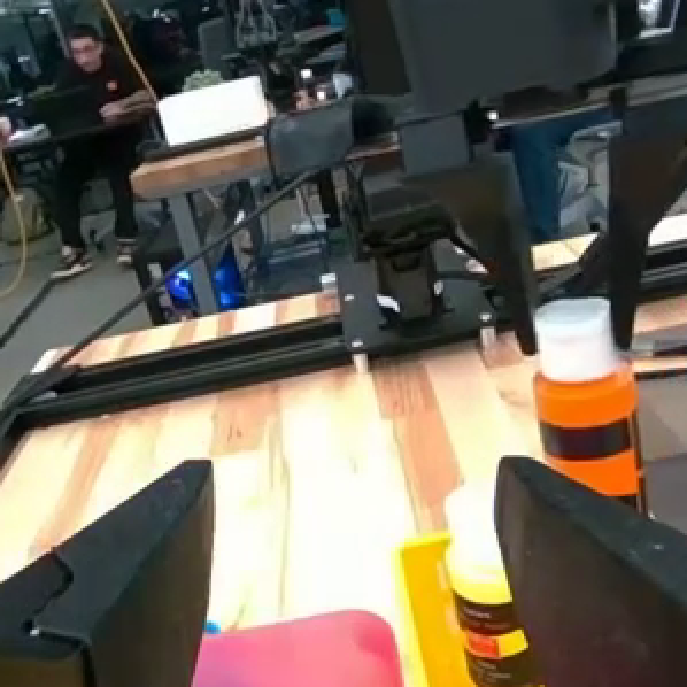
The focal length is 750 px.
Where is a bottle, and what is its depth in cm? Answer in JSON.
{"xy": [582, 380], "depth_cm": 25.3}
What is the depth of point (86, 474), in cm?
58.1
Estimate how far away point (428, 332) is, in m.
0.620
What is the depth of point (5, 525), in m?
0.543
